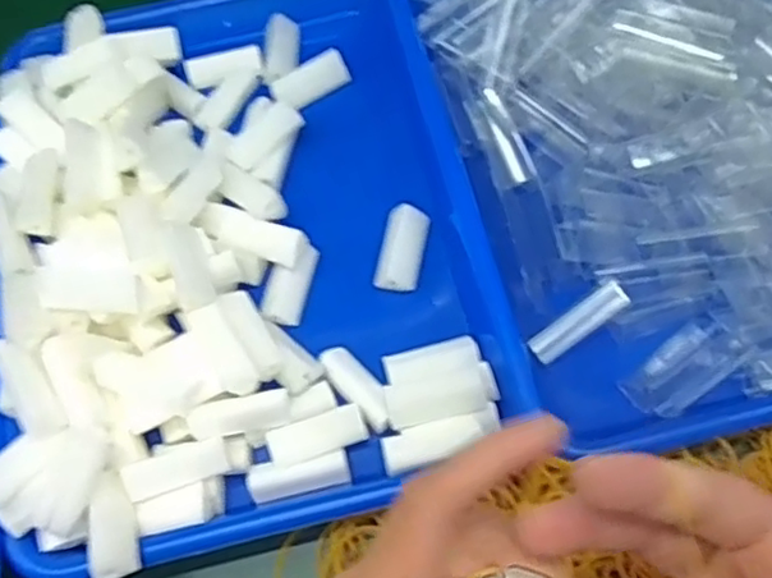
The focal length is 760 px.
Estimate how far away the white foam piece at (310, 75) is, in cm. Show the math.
Edge pixels: (275, 99), (344, 60)
Real size ≈ 4.8 cm
Size in pixels = √((344 − 275)² + (99 − 60)²) = 79 px
Distance from the camera = focal length × real size ÷ size in pixels = 760 × 4.8 ÷ 79 = 46.2 cm
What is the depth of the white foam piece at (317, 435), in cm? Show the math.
Edge pixels: (268, 452), (363, 419)
Real size ≈ 4.7 cm
Size in pixels = √((363 − 268)² + (452 − 419)²) = 101 px
Distance from the camera = focal length × real size ÷ size in pixels = 760 × 4.7 ÷ 101 = 35.4 cm
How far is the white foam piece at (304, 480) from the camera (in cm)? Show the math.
Edge pixels: (247, 487), (348, 464)
Real size ≈ 4.9 cm
Size in pixels = √((348 − 247)² + (487 − 464)²) = 104 px
Distance from the camera = focal length × real size ÷ size in pixels = 760 × 4.9 ÷ 104 = 35.8 cm
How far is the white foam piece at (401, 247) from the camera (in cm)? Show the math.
Edge pixels: (412, 205), (393, 291)
Real size ≈ 4.7 cm
Size in pixels = √((412 − 393)² + (291 − 205)²) = 88 px
Distance from the camera = focal length × real size ÷ size in pixels = 760 × 4.7 ÷ 88 = 40.6 cm
